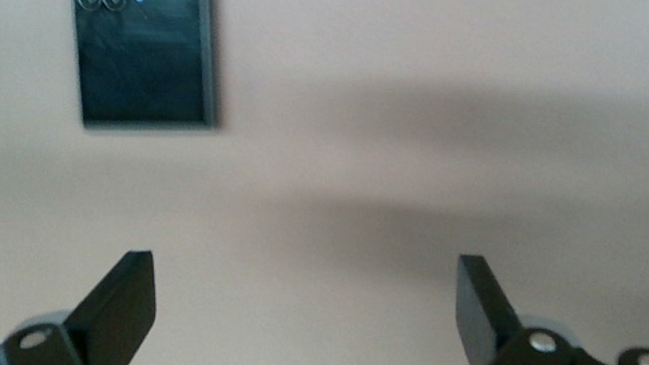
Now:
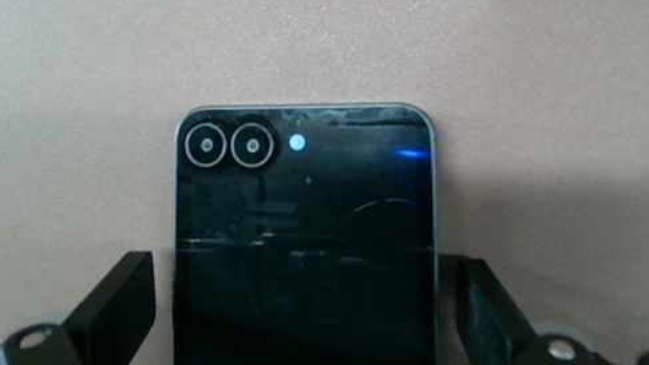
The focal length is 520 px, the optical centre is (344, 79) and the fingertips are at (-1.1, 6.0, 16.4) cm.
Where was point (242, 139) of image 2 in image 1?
out of view
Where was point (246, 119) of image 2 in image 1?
out of view
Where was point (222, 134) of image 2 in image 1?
out of view
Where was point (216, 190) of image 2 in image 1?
[97, 22]
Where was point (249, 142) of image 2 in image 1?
out of view
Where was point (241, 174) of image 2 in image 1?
[109, 13]
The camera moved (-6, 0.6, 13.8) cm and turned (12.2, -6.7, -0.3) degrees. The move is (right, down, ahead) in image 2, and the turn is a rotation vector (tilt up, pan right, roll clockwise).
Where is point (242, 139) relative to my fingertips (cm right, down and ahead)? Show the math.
Match in image 1: out of view, so can't triangulate
Estimated depth ~ 14.5 cm
Right of the camera = (x - centre x) * depth / focal length = (242 - 344) * 14.5 / 520 = -2.8 cm
Down from the camera = (y - centre y) * depth / focal length = (139 - 79) * 14.5 / 520 = 1.7 cm
Offset = (right, down, depth) - fingertips = (-2.8, 1.7, 14.5) - (-1.1, 6.0, 16.4) = (-1.7, -4.3, -1.9) cm
Would closing now pinch that exact spot? no
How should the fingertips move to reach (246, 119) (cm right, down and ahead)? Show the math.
Match in image 1: out of view, so can't triangulate
Estimated depth ~ 14.5 cm
Right of the camera = (x - centre x) * depth / focal length = (246 - 344) * 14.5 / 520 = -2.7 cm
Down from the camera = (y - centre y) * depth / focal length = (119 - 79) * 14.5 / 520 = 1.1 cm
Offset = (right, down, depth) - fingertips = (-2.7, 1.1, 14.5) - (-1.1, 6.0, 16.4) = (-1.6, -4.9, -1.9) cm
Would closing now pinch that exact spot? no
